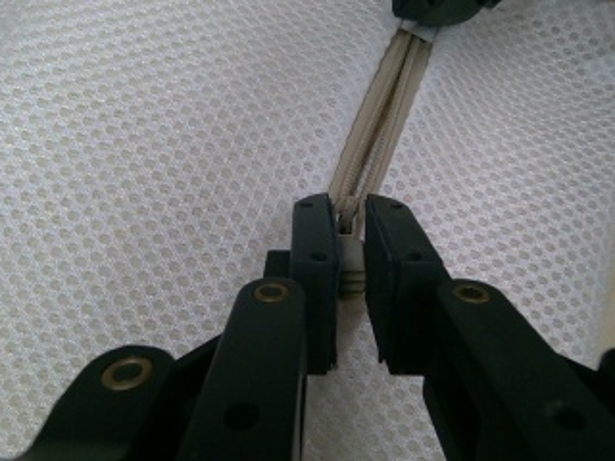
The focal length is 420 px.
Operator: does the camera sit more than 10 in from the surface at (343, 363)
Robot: No
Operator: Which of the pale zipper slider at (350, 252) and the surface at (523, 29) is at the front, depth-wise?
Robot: The pale zipper slider at (350, 252)
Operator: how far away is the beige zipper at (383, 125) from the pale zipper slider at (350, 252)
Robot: 2.0 in
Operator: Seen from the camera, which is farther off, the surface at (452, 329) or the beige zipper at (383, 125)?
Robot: The beige zipper at (383, 125)
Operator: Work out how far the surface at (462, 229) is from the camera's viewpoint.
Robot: 4.9 in
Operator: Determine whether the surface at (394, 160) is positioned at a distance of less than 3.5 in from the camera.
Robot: No
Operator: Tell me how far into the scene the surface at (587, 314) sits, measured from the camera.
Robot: 4.8 in
